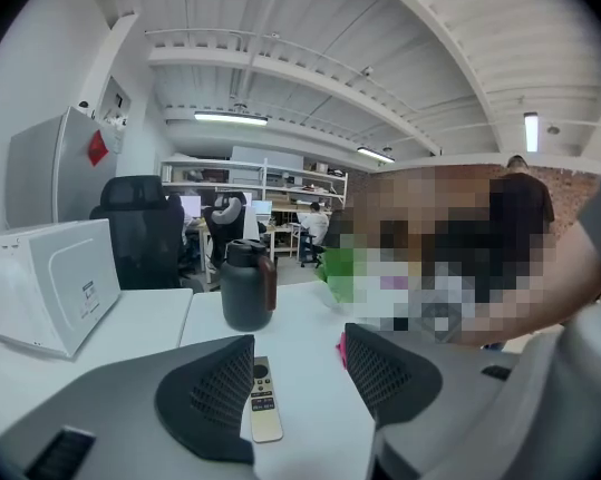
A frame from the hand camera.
Please report the distance between the lens and the remote @ 264,400. Report lengths in m. Leave out the unit.
=> 0.21
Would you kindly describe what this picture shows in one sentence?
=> A wide-angle view past two dark gripper fingers shows a white table with several items on it in a bright office or workshop, with shelves, desks and people in the background and part of the right side pixelated.
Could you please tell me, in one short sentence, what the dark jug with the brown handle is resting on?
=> The dark jug is resting on a white table.
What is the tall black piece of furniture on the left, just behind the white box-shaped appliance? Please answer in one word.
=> Chair
camera to the point at 286,233 distance pls
Report lengths in m. Leave out the unit.
=> 3.62
Tell me how far into the scene the point at 246,159 sits, measured from the camera. Report lengths in m. Leave out the unit.
=> 4.12
